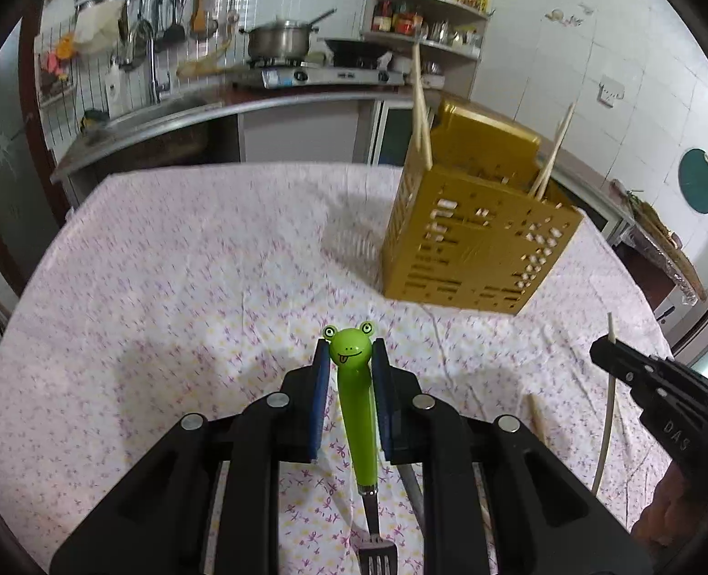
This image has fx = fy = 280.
### What's the z-distance of the kitchen counter located at 168,122 from the camera?
Approximately 550 mm.

### What's the z-distance of the green frog-handled fork located at 357,399 from the camera?
Approximately 113 mm.

### What's the z-distance of the yellow slotted utensil holder located at 477,244 from the camera?
Approximately 203 mm.

### What's the z-distance of point 468,340 from the camera?
Approximately 236 mm.

### What's the z-distance of point 314,334 from the camera?
Approximately 219 mm.

